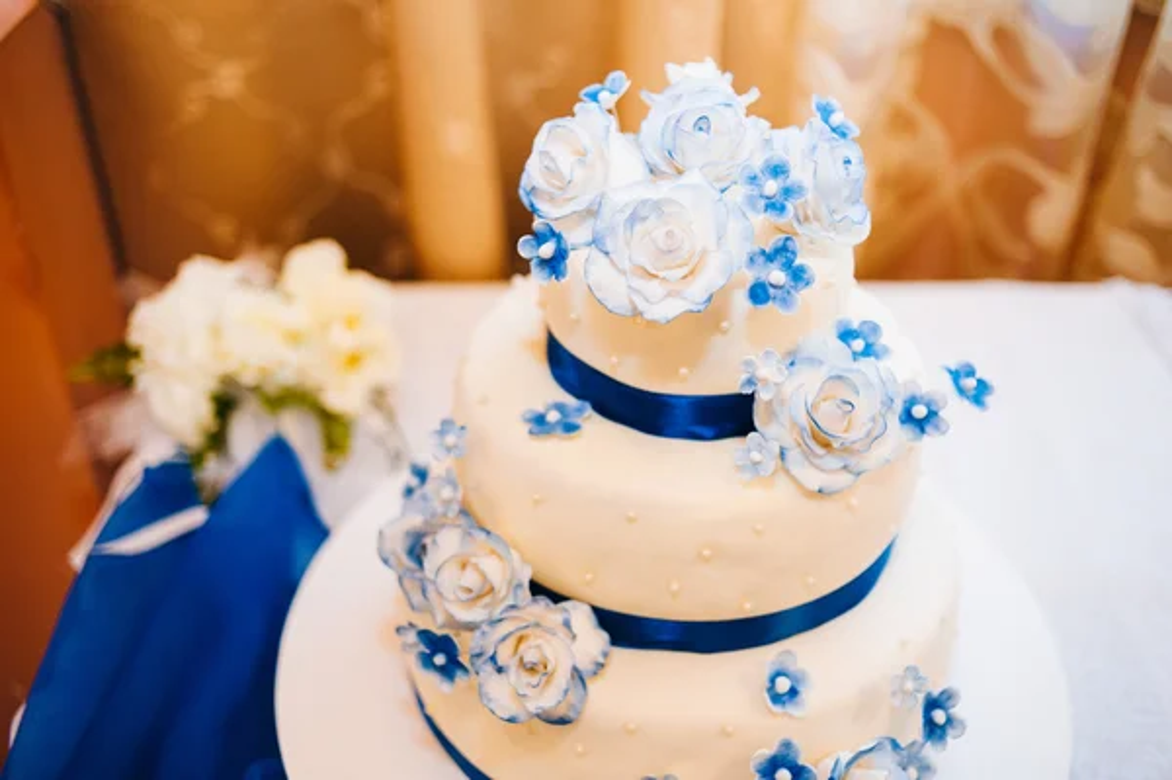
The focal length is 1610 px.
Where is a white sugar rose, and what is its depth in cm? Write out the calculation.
Position in the image: (665, 247)
Edge pixels: (586, 282), (743, 214)
Apparent size = sqrt((743 - 586)^2 + (282 - 214)^2) = 171 px
Actual size: about 7.8 cm
Depth = focal length * actual size / apparent size = 1610 * 7.8 / 171 = 73.4 cm
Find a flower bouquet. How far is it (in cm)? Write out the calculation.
Position in the image: (262, 362)
Edge pixels: (79, 366), (399, 366)
Apparent size = 399 - 79 = 320 px
Actual size: about 23.2 cm
Depth = focal length * actual size / apparent size = 1610 * 23.2 / 320 = 116.7 cm
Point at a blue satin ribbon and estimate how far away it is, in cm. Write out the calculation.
Position in the image: (733, 628)
Edge pixels: (534, 593), (866, 597)
Apparent size = sqrt((866 - 534)^2 + (597 - 593)^2) = 332 px
Actual size: about 16.7 cm
Depth = focal length * actual size / apparent size = 1610 * 16.7 / 332 = 81.0 cm
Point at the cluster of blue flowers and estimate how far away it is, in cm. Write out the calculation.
Position in the image: (690, 196)
Edge pixels: (526, 204), (862, 184)
Apparent size = sqrt((862 - 526)^2 + (204 - 184)^2) = 337 px
Actual size: about 15.9 cm
Depth = focal length * actual size / apparent size = 1610 * 15.9 / 337 = 76.0 cm
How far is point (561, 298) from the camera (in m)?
0.822
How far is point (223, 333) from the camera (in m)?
1.136
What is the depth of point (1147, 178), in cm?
134.2
